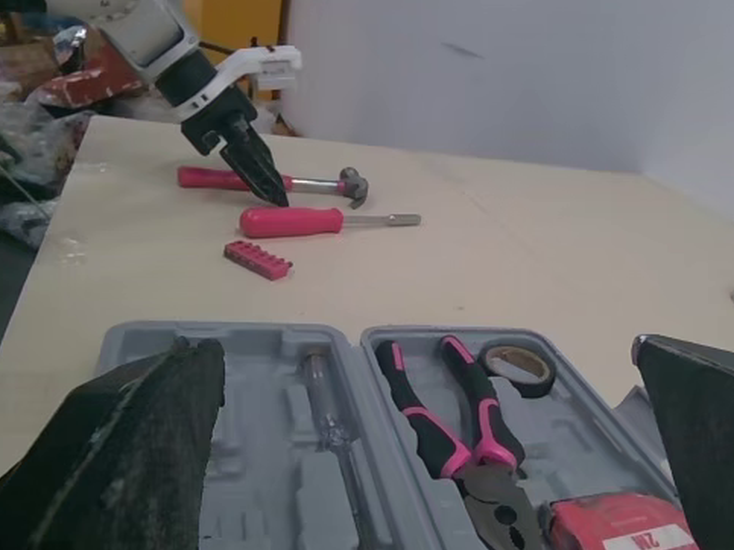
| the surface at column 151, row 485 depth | 0.068m |
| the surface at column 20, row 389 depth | 0.277m |
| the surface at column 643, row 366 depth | 0.098m |
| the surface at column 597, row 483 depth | 0.260m |
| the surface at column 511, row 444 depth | 0.266m |
